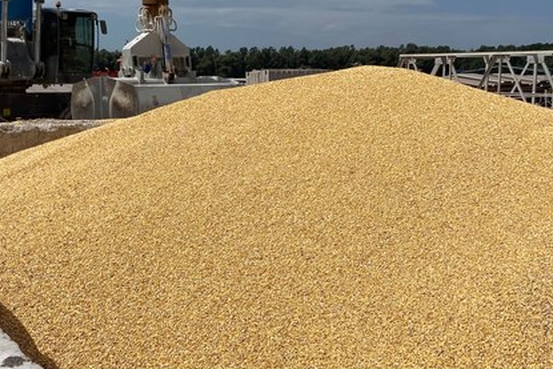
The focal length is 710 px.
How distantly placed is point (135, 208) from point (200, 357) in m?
1.12

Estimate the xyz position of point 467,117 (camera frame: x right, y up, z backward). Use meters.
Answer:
(1.11, 0.39, -4.25)

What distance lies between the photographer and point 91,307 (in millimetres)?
2646

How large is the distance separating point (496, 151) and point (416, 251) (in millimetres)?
1121

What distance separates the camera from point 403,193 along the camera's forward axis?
336cm

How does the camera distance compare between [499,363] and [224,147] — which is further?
[224,147]

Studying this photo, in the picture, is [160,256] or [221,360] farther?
[160,256]

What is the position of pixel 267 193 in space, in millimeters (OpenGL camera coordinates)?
(-46, -44, -3412)

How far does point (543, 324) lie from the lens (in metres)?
2.53

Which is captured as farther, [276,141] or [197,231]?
[276,141]

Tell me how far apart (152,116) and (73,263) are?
91.3 inches

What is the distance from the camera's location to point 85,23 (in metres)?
11.6

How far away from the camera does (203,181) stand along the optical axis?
3559mm

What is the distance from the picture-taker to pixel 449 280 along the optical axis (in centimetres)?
278

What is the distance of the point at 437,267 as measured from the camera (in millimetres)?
2862

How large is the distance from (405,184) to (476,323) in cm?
102

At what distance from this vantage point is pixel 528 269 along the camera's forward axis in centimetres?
280

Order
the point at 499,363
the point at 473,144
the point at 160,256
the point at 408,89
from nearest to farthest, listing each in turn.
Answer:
1. the point at 499,363
2. the point at 160,256
3. the point at 473,144
4. the point at 408,89

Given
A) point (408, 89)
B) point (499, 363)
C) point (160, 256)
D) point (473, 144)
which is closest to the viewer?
point (499, 363)

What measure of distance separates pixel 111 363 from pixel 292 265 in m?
0.84

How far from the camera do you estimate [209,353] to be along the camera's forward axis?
7.95 feet

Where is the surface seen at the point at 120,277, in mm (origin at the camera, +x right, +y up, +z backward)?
(-621, -372, -2803)

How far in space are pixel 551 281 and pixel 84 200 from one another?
215cm
